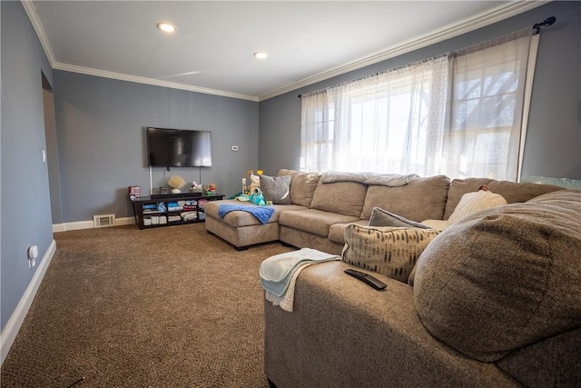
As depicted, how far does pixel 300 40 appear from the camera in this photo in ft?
9.77

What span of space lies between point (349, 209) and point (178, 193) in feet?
9.86

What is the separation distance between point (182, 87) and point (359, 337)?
5085 millimetres

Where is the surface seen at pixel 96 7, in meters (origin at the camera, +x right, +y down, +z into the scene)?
(-1.76, -1.69, 2.39)

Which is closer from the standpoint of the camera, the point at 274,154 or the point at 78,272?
the point at 78,272

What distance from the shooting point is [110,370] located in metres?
1.36

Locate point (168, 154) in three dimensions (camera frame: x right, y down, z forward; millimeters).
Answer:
(-2155, -705, 4648)

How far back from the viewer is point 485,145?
8.24 ft

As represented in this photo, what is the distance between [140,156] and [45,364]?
370cm

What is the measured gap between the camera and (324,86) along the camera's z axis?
417 cm

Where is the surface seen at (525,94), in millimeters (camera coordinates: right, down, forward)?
(2011, -848, 2258)

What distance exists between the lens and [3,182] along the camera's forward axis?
1.58 meters

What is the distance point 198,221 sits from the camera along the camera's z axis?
471 cm

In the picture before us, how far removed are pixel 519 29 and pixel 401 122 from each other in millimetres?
1230

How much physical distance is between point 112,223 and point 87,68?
7.80ft

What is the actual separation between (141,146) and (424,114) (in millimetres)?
4338

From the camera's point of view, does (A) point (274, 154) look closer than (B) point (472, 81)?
No

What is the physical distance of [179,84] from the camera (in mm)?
4691

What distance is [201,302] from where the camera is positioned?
203cm

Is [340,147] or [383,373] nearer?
[383,373]

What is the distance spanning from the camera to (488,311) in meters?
0.55

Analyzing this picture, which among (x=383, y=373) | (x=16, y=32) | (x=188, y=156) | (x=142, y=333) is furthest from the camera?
(x=188, y=156)

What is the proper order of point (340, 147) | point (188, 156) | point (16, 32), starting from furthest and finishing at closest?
point (188, 156), point (340, 147), point (16, 32)
